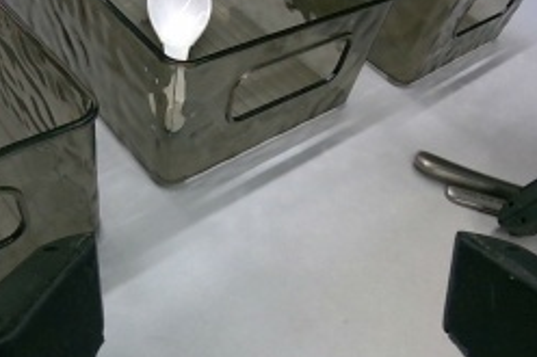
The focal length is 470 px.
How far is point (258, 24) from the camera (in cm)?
34.6
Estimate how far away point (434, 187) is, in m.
0.280
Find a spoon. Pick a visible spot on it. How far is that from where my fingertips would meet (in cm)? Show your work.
Where the fingertips would meet: pixel (277, 256), depth ≈ 11.4 cm
Spoon: pixel (178, 1), depth ≈ 31.1 cm
Ahead = object depth − fingertip depth = 31.1 − 11.4 = 19.7 cm
Right of the fingertips ≈ -4.9 cm
Down from the fingertips ≈ -15.7 cm
Distance = √(ahead² + right² + down²) = √(19.7² + (-4.9)² + (-15.7)²) = 25.7 cm
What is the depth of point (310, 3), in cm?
30.1
